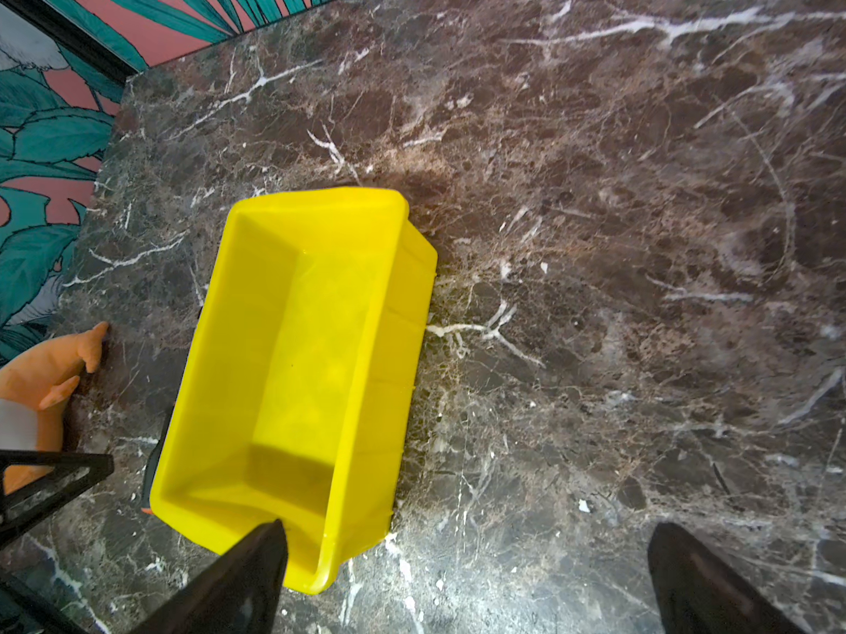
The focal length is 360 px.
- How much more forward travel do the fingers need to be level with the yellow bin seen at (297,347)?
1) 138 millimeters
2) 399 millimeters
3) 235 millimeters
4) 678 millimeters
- 3
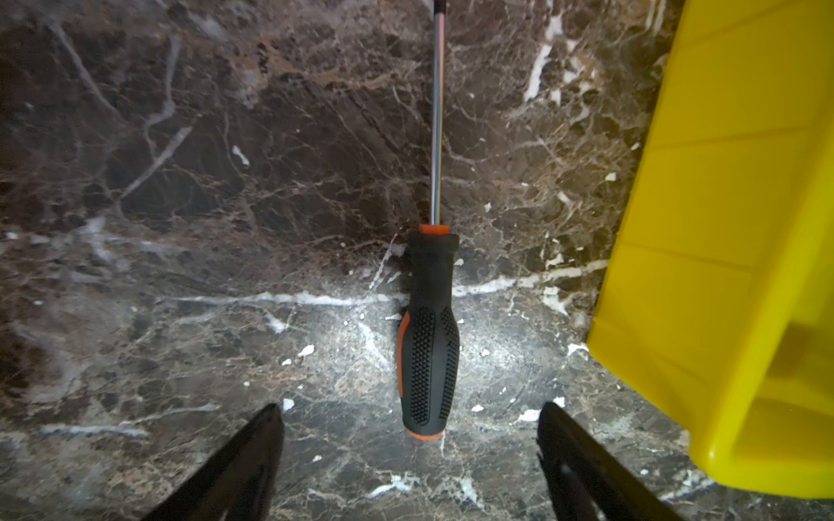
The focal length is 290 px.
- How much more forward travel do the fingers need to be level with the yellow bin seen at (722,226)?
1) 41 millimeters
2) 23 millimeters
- 1
